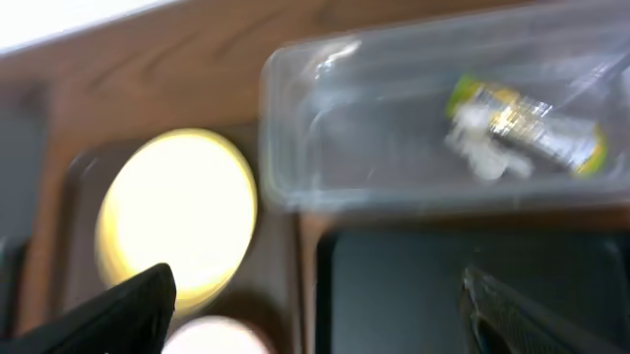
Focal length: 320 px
how far apart the wrapper near <522, 129> and the surface at <574, 198>
Tell me briefly. Roughly 79mm.
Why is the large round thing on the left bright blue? It isn't blue; it's pale yellow.
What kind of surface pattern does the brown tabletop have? The brown tabletop has streaks that look like wood grain.
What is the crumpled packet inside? A clear plastic container.
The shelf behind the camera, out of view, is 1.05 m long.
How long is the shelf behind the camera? The shelf behind the camera is 1.05 m long.
How far away does the surface at <574, 198> sit from the point where this was shot? Tell me briefly. 279mm or so.
Need to know the nearer one: the wrapper near <522, 129> or the surface at <165, 213>. Tell me briefly. The wrapper near <522, 129>, it seems.
